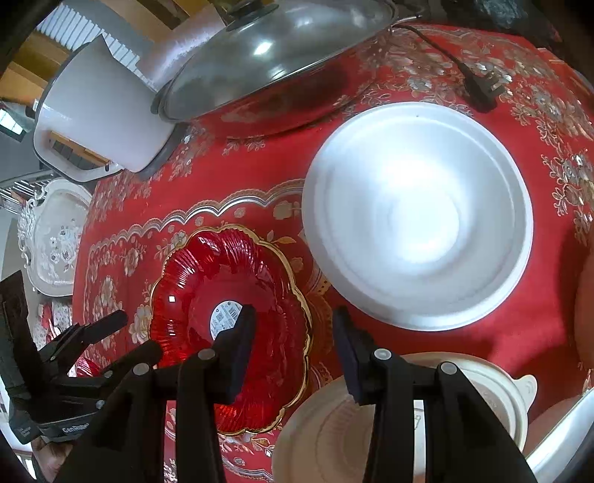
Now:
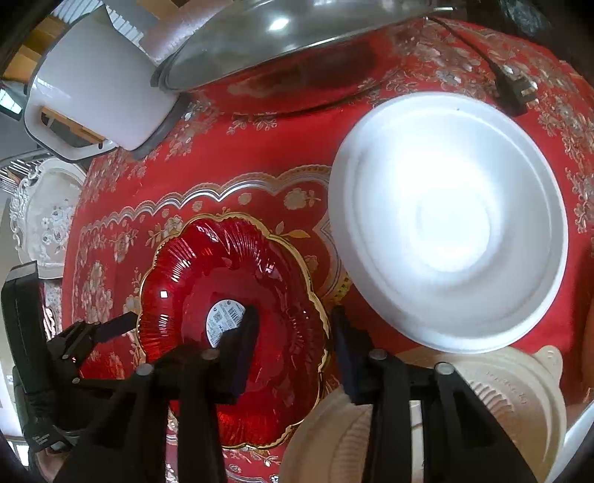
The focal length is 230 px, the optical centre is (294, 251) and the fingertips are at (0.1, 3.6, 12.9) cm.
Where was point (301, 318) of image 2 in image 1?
[289, 312]
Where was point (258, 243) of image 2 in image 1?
[251, 250]
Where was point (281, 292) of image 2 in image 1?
[272, 291]
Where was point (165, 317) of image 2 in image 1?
[173, 320]
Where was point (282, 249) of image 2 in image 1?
[271, 253]
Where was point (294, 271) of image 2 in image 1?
[281, 272]
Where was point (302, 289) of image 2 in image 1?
[288, 287]
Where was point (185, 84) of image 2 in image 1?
[183, 113]
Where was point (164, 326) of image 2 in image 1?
[172, 328]
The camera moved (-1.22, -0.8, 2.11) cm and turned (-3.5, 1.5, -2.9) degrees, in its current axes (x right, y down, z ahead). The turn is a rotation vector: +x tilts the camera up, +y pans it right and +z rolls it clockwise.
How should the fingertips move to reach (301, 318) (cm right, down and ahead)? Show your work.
Same point in image 1: (289, 312)
Lens distortion: small
Corrected for the turn = (289, 312) rotated by (3.5, -1.5, 2.9) degrees = (280, 297)
Disparity in x = 280 - 301 = -21 px
Pixels from centre = 280 - 294 = -14 px
Depth = (focal length × move right - pixels from centre × move ahead) / disparity = (230 × (-1.22) - (-14) × 2.11) / (-21) = (-280.6 - (-29.54)) / (-21) = -251.06 / (-21) = 12.0 cm
Right of the camera = (x - centre x) × depth / focal length = (301 - 294) × 12.0 / 230 = 0.4 cm
Down from the camera = (y - centre y) × depth / focal length = (318 - 251) × 12.0 / 230 = 3.5 cm
From the fingertips = (right, down, depth) - fingertips = (0.4, 3.5, 12.0) - (0.1, 3.6, 12.9) = (0.3, -0.1, -0.9) cm
Is that point where the fingertips would close? yes
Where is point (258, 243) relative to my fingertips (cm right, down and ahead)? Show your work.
Same point in image 1: (251, 250)
Lens distortion: small
Corrected for the turn = (251, 250) rotated by (3.5, -1.5, 2.9) degrees = (245, 234)
Disparity in x = 245 - 258 = -13 px
Pixels from centre = 245 - 294 = -49 px
Depth = (focal length × move right - pixels from centre × move ahead) / disparity = (230 × (-1.22) - (-49) × 2.11) / (-13) = (-280.6 - (-103.39)) / (-13) = -177.21 / (-13) = 13.6 cm
Right of the camera = (x - centre x) × depth / focal length = (258 - 294) × 13.6 / 230 = -2.1 cm
Down from the camera = (y - centre y) × depth / focal length = (243 - 251) × 13.6 / 230 = -0.5 cm
From the fingertips = (right, down, depth) - fingertips = (-2.1, -0.5, 13.6) - (0.1, 3.6, 12.9) = (-2.2, -4.1, 0.7) cm
Is that point where the fingertips would close? no
